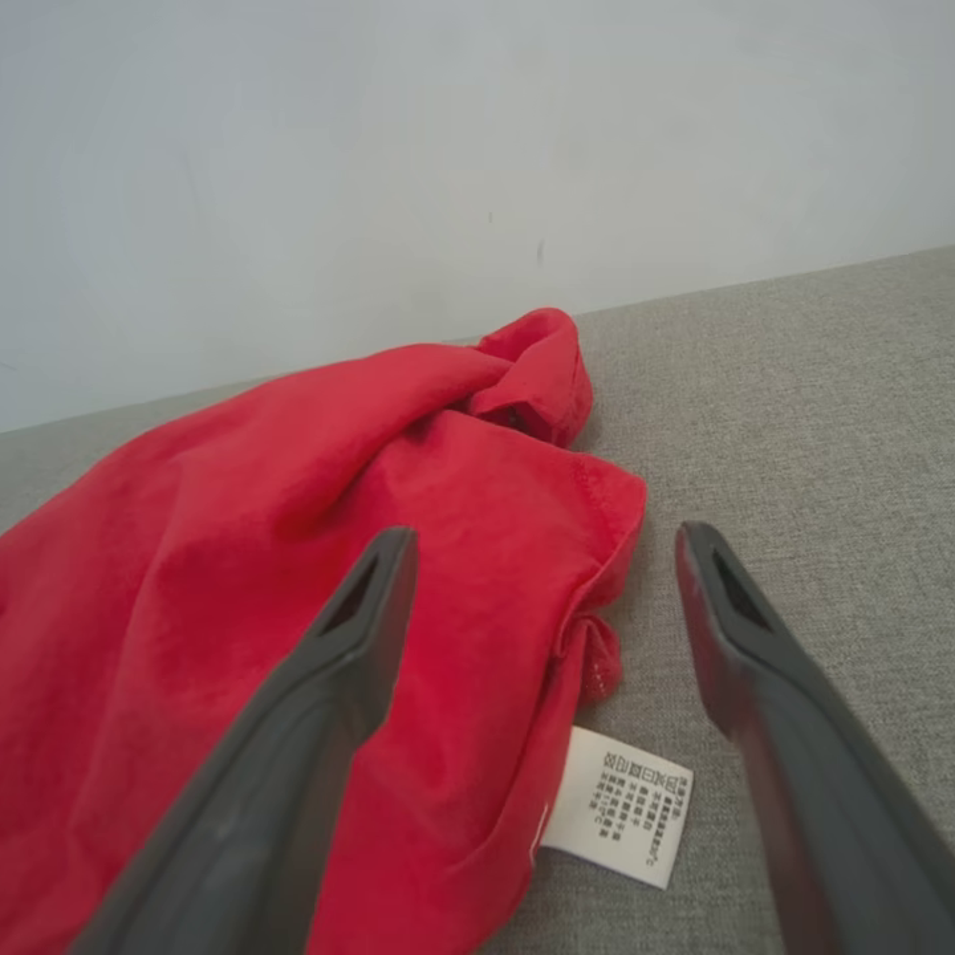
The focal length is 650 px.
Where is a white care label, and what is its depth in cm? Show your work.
Location: (618, 805)
Edge pixels: (599, 865), (641, 749)
Span in the image = sqrt((641 - 599)**2 + (865 - 749)**2) = 123 px
Physical span ~ 2.6 cm
Distance = focal length * physical span / span in the image = 650 * 2.6 / 123 = 13.7 cm
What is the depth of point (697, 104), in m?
0.455
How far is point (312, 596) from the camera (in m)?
0.172
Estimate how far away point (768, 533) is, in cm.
19.8
